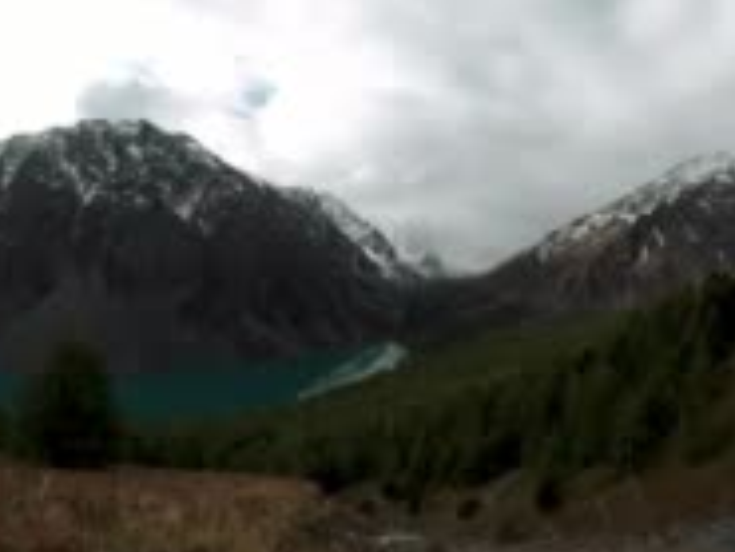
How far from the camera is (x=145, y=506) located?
394 inches

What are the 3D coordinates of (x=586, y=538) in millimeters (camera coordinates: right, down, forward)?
(9251, 11200, 74061)

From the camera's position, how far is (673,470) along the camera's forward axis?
242 feet

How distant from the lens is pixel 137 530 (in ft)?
26.8

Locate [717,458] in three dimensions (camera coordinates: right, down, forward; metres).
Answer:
(14.17, 7.46, 71.19)

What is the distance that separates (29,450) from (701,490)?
30113 millimetres

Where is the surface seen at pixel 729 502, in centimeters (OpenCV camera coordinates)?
(1340, 845, 6514)

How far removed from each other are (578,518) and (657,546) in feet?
81.8

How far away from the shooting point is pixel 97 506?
10029 mm

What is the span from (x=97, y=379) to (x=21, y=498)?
6736 cm

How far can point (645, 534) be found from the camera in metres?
66.3

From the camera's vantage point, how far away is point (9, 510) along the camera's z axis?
31.1ft

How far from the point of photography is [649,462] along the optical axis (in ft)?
255

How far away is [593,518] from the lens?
76368mm

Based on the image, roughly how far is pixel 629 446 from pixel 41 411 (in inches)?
1053
